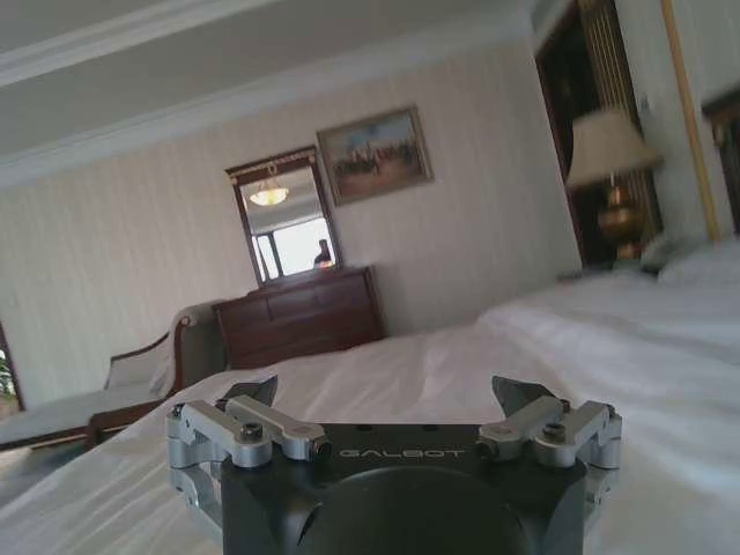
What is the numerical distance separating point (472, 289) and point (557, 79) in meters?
1.64

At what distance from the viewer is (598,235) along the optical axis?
327.0cm

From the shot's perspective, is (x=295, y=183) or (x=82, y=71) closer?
(x=82, y=71)

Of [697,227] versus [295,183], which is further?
[295,183]

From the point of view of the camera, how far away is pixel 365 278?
10.169 ft

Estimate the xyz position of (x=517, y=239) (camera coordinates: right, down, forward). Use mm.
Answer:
(1169, -319, 3455)

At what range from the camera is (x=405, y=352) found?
1382mm

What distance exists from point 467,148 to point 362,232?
1029mm

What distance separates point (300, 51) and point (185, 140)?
1181 millimetres

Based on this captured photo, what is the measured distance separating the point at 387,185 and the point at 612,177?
1712mm

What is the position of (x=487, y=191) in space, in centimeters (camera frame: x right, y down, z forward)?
(94.0, -69.0, 345.6)

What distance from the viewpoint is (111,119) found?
11.381ft

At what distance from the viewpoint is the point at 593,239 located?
328.7cm

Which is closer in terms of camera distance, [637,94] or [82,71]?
[637,94]

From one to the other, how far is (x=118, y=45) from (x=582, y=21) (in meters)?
2.65

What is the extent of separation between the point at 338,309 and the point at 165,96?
204.1 cm

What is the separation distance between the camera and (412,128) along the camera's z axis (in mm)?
3471

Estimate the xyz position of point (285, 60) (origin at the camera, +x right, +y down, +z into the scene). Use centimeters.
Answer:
(-57.6, -160.8, 327.6)

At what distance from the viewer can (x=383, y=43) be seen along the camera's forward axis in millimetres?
3399

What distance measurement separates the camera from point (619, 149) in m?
2.04

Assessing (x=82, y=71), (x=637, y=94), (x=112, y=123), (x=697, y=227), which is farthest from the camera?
(x=112, y=123)

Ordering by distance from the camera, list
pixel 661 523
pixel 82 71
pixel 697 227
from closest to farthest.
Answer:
pixel 661 523 → pixel 697 227 → pixel 82 71

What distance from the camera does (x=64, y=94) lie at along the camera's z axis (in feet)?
9.67
